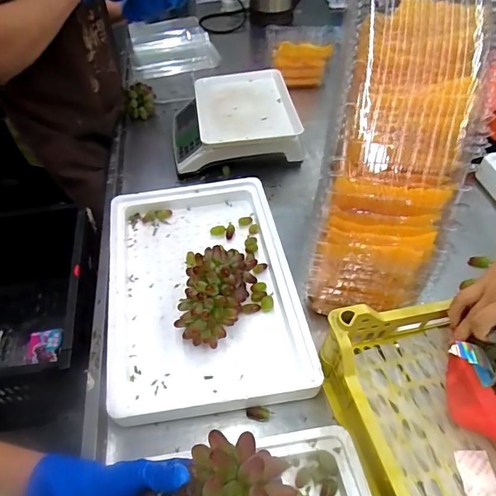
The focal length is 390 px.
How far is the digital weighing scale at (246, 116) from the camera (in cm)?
89.9
